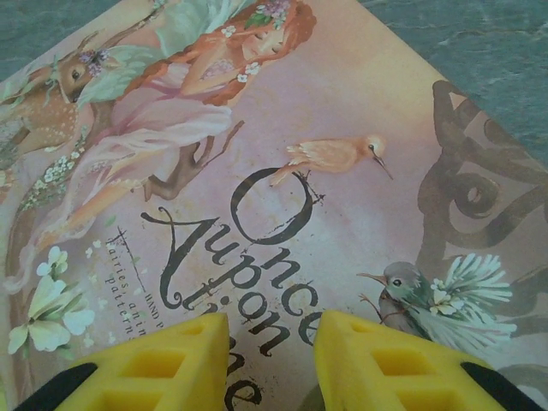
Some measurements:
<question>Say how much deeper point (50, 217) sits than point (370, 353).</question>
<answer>0.050 meters</answer>
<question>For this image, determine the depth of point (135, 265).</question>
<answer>0.107 meters</answer>
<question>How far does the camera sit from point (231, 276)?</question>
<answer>0.101 meters</answer>
